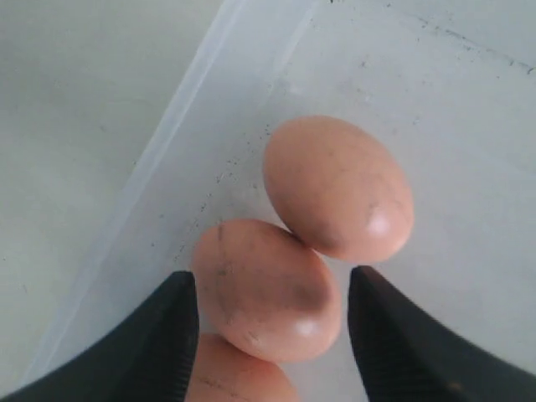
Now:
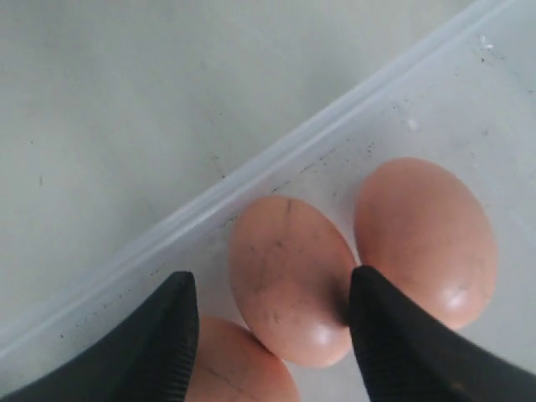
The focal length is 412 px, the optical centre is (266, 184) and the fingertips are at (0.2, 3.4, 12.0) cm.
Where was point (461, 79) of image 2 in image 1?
[321, 27]
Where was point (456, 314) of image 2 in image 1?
[386, 239]
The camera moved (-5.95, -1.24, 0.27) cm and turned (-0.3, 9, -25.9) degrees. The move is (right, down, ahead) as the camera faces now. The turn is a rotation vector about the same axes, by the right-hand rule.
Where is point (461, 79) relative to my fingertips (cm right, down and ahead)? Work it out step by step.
Match in image 1: (321, 27)
Lens distortion: small
With the camera's turn undone = (321, 27) rotated by (0.3, -9, 25.9) degrees = (320, 53)
Disparity in x = 320 - 461 = -141 px
Pixels from centre = 320 - 266 = 54 px
Depth = (focal length · move right - pixels from centre · move ahead) / disparity = (412 · (-5.95) - 54 · 0.27) / (-141) = (-2451.4 - 14.58) / (-141) = -2465.98 / (-141) = 17.5 cm
Right of the camera = (x - centre x) · depth / focal length = (461 - 266) · 17.5 / 412 = 8.3 cm
Down from the camera = (y - centre y) · depth / focal length = (79 - 184) · 17.5 / 412 = -4.5 cm
Offset = (right, down, depth) - fingertips = (8.3, -4.5, 17.5) - (0.2, 3.4, 12.0) = (8.1, -7.9, 5.5) cm
Between the fingers? no
